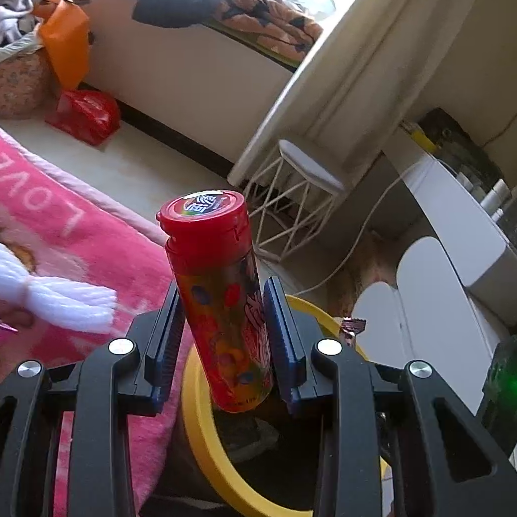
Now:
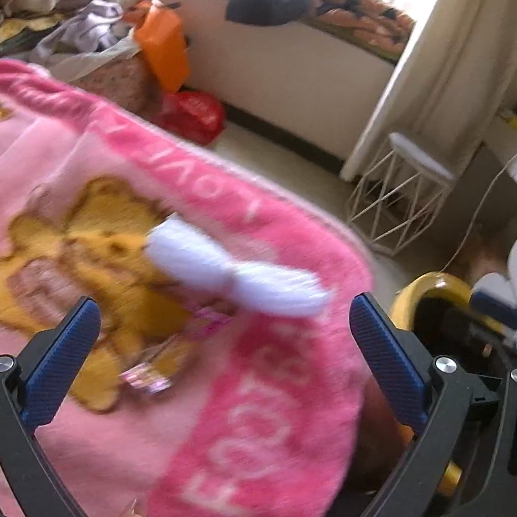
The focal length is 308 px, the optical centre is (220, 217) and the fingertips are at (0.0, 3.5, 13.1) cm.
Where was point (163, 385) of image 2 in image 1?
out of view
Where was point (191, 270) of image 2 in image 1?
out of view
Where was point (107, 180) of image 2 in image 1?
out of view
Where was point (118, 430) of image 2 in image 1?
out of view
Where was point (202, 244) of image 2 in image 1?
out of view
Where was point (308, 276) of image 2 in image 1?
[106, 293]
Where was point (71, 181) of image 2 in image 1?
out of view
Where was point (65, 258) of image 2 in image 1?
out of view
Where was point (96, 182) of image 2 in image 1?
out of view
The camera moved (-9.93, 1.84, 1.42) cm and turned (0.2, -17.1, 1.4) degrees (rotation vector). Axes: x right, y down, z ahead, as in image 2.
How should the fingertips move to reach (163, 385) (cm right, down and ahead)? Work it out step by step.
Same point in image 1: out of view, so can't triangulate
Estimated depth ≈ 17.8 cm
Right of the camera ≈ -3.7 cm
Down from the camera ≈ 11.1 cm
From the fingertips = (right, down, depth) - fingertips = (-3.7, 11.1, 17.8) - (0.0, 3.5, 13.1) = (-3.7, 7.6, 4.7) cm
Would the fingertips close on that exact spot? no
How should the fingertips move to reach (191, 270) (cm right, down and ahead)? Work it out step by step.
Same point in image 1: out of view, so can't triangulate
Estimated depth ≈ 22.9 cm
Right of the camera ≈ -2.2 cm
Down from the camera ≈ 4.1 cm
From the fingertips = (right, down, depth) - fingertips = (-2.2, 4.1, 22.9) - (0.0, 3.5, 13.1) = (-2.2, 0.6, 9.8) cm
Would the fingertips close on that exact spot? no
